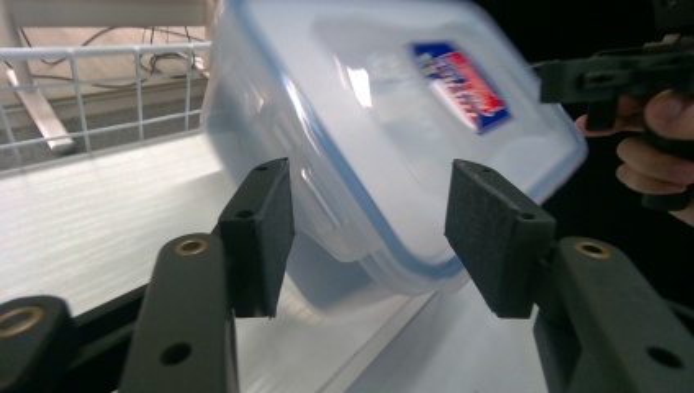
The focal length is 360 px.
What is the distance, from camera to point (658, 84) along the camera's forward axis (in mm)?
195

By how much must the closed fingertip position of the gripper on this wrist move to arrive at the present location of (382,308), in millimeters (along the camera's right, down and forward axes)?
(28, 119, 273)

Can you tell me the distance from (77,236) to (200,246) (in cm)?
35.2

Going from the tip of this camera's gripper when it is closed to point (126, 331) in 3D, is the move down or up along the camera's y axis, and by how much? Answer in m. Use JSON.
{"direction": "down", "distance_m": 0.025}

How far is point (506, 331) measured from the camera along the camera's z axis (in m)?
0.435

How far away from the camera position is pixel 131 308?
76 mm

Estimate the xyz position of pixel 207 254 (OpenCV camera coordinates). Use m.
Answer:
(-0.029, 0.012, 0.074)

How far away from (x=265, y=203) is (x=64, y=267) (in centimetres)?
33.4

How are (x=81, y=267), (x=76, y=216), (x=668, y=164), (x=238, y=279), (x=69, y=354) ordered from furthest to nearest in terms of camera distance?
(x=76, y=216) → (x=81, y=267) → (x=668, y=164) → (x=238, y=279) → (x=69, y=354)

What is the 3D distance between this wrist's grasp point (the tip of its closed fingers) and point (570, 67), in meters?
0.158

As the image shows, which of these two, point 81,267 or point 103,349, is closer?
point 103,349

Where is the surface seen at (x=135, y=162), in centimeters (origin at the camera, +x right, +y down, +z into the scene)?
(-26.1, -4.2, 43.4)

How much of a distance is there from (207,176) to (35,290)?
8.16 inches

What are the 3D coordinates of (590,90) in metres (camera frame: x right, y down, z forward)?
(0.138, -0.060, 0.200)

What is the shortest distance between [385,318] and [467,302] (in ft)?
0.435

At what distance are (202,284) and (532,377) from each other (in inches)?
17.78

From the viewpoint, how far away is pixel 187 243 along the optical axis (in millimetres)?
78

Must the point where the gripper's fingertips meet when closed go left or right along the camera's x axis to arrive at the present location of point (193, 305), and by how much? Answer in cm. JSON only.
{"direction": "left", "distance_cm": 3.6}

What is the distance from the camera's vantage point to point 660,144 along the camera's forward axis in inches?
9.25

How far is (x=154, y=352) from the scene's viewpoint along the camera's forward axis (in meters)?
0.051

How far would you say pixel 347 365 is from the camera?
0.327 metres

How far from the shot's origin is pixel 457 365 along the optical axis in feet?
1.245

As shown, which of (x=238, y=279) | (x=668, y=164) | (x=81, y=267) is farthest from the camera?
(x=81, y=267)

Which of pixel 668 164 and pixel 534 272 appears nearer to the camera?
pixel 534 272

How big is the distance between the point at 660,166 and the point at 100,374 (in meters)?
0.308

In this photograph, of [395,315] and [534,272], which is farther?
[395,315]

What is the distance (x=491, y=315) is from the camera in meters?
0.445
